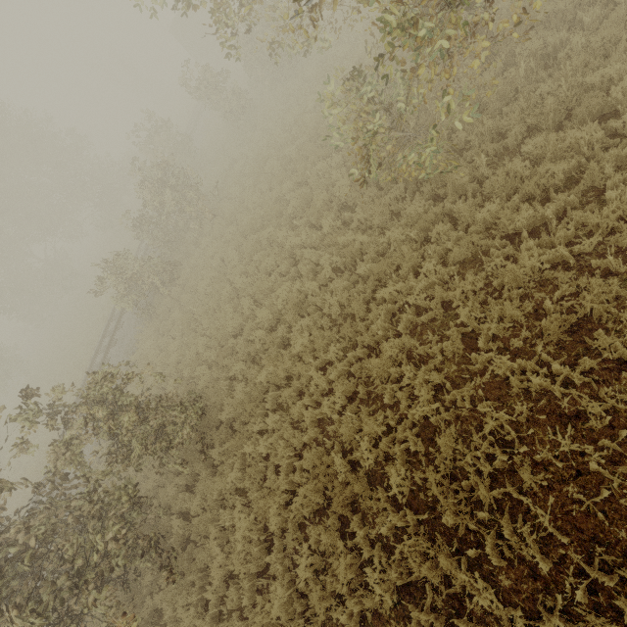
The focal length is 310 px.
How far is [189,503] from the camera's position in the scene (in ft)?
27.4

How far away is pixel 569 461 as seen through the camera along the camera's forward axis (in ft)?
14.3

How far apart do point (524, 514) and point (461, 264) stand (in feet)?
14.7

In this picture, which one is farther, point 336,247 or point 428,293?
point 336,247

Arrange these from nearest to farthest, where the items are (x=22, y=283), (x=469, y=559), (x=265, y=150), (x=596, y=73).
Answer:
(x=469, y=559) → (x=596, y=73) → (x=265, y=150) → (x=22, y=283)

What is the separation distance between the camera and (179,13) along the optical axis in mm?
31219

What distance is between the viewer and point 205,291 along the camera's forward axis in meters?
13.0

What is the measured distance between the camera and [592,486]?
163 inches

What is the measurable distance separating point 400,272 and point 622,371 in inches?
158

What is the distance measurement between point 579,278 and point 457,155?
172 inches

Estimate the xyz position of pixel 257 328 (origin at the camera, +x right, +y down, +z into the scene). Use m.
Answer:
(-1.80, 0.48, 9.99)

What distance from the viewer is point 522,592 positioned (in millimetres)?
4121

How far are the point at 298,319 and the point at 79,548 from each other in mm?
6709

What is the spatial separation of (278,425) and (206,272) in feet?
28.0

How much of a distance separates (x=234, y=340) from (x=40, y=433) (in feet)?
59.2

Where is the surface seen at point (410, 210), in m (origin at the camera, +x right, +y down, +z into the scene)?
(2.36, -2.50, 7.59)

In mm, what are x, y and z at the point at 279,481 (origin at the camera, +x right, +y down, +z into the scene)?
(-720, 3580, 6680)

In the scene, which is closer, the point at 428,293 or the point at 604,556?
the point at 604,556

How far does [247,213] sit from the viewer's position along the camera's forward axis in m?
13.7

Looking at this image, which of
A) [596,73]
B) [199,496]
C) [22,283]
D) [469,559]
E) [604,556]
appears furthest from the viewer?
[22,283]

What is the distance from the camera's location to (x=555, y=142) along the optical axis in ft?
19.3

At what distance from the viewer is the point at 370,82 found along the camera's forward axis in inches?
274

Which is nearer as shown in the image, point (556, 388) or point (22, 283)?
point (556, 388)
